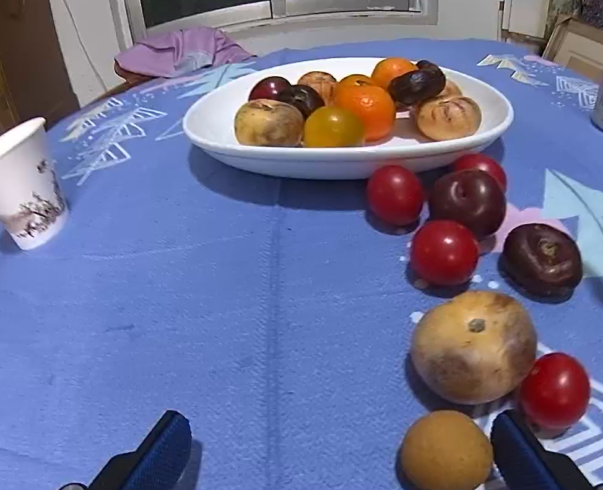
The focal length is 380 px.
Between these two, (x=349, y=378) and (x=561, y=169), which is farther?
(x=561, y=169)

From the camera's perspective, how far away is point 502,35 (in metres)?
1.255

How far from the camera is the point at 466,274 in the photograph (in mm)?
152

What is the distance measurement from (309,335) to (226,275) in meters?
0.057

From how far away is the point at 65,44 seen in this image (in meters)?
1.070

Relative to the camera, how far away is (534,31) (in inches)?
47.73

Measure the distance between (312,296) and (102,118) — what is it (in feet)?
1.460

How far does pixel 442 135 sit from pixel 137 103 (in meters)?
0.422

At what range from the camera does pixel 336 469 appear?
0.355ft

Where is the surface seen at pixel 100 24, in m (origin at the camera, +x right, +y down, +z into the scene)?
(-0.736, -0.831, 1.075)

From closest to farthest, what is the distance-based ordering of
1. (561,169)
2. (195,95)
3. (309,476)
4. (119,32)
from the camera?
(309,476), (561,169), (195,95), (119,32)

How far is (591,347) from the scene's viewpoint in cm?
12.8

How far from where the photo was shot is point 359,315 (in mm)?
158

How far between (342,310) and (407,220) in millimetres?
61

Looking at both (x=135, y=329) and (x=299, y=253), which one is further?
(x=299, y=253)

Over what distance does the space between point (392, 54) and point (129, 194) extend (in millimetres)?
432

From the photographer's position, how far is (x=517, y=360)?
0.103 metres

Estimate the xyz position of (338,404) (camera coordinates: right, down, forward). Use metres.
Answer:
(0.013, 0.057, 0.127)

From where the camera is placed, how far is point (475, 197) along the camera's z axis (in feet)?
0.543

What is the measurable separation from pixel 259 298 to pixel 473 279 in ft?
0.332

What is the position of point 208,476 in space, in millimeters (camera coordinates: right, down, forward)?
(-34, 77, 110)

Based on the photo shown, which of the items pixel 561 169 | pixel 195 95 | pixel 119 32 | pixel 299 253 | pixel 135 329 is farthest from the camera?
pixel 119 32

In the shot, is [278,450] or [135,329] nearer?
[278,450]
